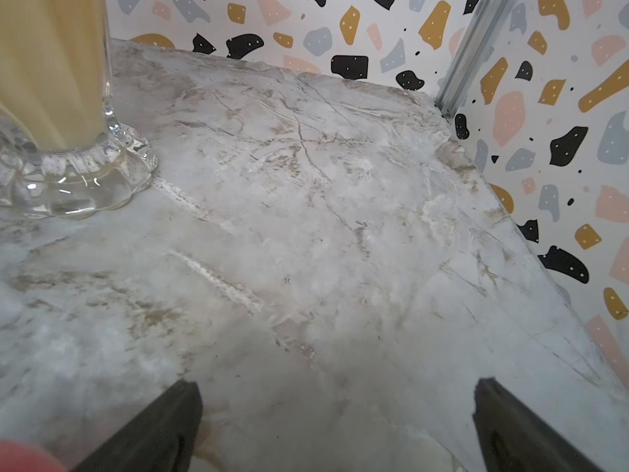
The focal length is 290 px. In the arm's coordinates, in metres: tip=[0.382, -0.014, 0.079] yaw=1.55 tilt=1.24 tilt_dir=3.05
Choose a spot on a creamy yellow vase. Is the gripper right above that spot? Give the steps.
Creamy yellow vase: at (17, 27)
Where the gripper would land: (310, 438)
Error right in the picture ≈ -0.144 m
Error up in the picture ≈ 0.106 m
Picture right, in the arm's axes = (cos(yaw), sin(yaw)) = (cos(1.55), sin(1.55)) = (0.021, 1.000)
Picture up, in the arm's axes = (-sin(yaw), cos(yaw)) = (-1.000, 0.021)
Move = error right · picture right + error up · picture up = -0.144 · (0.021, 1.000) + 0.106 · (-1.000, 0.021) = (-0.109, -0.142) m
New position = tip + move = (0.382, -0.014) + (-0.109, -0.142) = (0.273, -0.156) m
Distance to move = √((-0.109)² + (-0.142)²) = 0.179 m
Lined up (within 0.02 m)? 0.179 ≥ 0.02, so no
